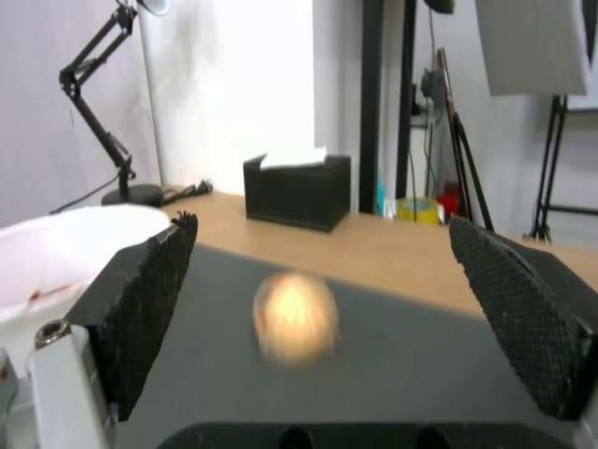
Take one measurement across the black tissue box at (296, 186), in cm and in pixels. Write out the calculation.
True size ≈ 22.7 cm
Opposite edges: (243, 181), (350, 192)
Size in pixels = sqrt((350 - 243)^2 + (192 - 181)^2) = 108 px
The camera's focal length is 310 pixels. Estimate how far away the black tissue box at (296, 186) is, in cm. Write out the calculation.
Depth = focal length * true size / size in pixels = 310 * 22.7 / 108 = 65.2 cm
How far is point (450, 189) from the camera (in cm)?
266.2
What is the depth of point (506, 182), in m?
2.508
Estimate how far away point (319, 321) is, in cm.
30.3
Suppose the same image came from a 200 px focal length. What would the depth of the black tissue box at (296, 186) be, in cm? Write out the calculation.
Depth = focal length * true size / size in pixels = 200 * 22.7 / 108 = 42.0 cm
